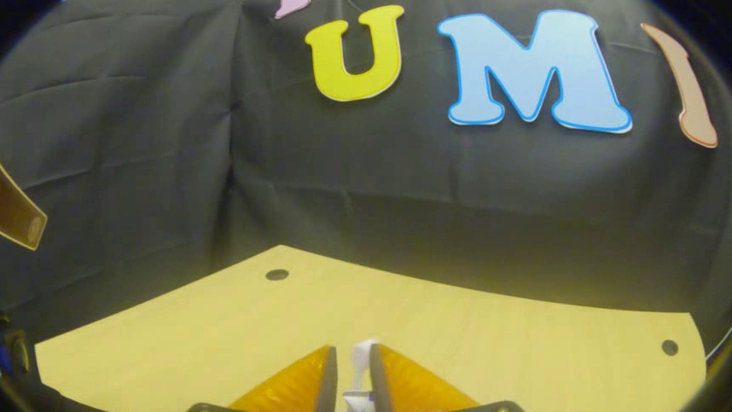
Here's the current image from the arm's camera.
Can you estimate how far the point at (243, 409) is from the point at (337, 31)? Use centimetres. About 83.3 cm.
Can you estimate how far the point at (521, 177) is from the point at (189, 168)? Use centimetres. About 93.0 cm.
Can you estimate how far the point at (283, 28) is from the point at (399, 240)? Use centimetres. About 84.6 cm.
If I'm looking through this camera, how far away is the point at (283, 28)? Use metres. The depth is 0.704 m.
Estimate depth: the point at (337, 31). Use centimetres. About 61.0 cm from the camera.
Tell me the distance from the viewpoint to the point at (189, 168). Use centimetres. 77.4 cm or so.
